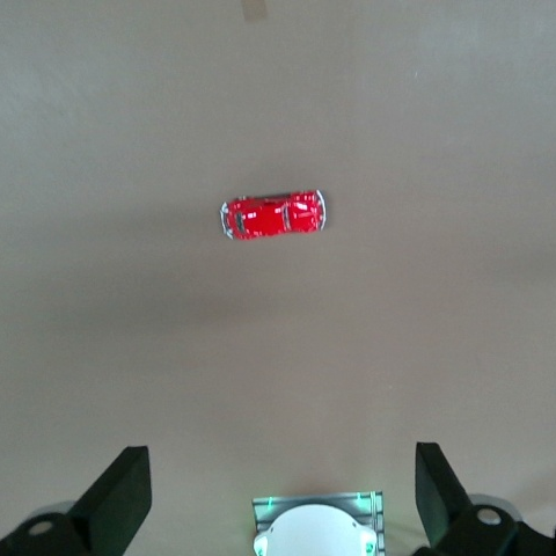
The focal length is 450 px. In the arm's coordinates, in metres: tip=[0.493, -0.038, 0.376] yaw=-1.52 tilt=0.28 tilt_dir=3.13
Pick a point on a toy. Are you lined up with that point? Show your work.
Toy: at (275, 216)
Spot straight below the gripper: (310, 224)
Error right in the picture ≈ -0.037 m
Error up in the picture ≈ 0.011 m
Picture right, in the arm's axes = (cos(yaw), sin(yaw)) = (cos(-1.52), sin(-1.52)) = (0.051, -0.999)
Picture up, in the arm's axes = (-sin(yaw), cos(yaw)) = (0.999, 0.051)
Move = error right * picture right + error up * picture up = -0.037 * (0.051, -0.999) + 0.011 * (0.999, 0.051) = (0.009, 0.038) m
New position = tip + move = (0.493, -0.038) + (0.009, 0.038) = (0.502, 0.000) m
Distance to move = sqrt(0.009^2 + 0.038^2) = 0.039 m
Lined up (within 0.02 m)? 0.039 >= 0.02, so no
